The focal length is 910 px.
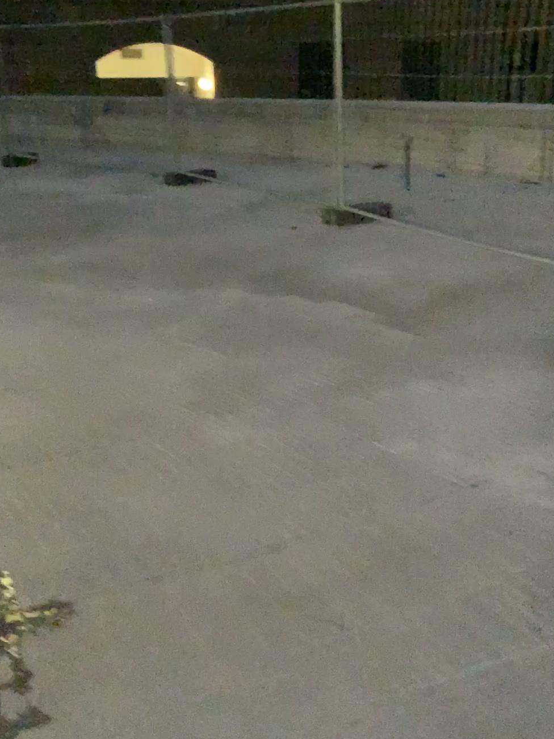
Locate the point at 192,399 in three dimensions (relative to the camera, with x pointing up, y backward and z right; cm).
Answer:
(-14, -416, -39)

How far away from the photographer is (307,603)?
8.48ft

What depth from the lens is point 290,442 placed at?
3.69 metres

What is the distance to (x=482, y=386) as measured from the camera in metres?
4.31

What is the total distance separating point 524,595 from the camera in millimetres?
2605

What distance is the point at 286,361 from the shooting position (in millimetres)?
4680

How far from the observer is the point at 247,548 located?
289 cm

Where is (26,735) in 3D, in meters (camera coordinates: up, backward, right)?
(-0.84, -2.09, -0.57)

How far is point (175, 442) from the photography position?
12.1 ft

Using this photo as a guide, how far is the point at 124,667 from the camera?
2.32m

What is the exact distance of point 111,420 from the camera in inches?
155

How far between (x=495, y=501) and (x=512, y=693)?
1054 millimetres

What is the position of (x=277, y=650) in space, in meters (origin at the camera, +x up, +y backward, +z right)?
(-0.74, -2.37, 0.00)
